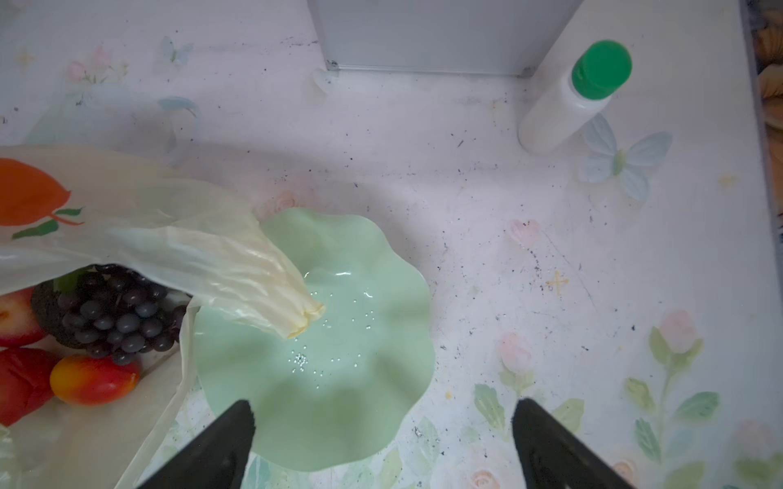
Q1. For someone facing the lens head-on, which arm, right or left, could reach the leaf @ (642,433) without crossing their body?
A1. Left

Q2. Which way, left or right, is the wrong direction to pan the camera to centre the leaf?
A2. Left

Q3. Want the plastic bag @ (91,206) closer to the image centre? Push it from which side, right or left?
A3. Left

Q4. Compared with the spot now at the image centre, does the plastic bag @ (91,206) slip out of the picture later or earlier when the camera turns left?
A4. Later

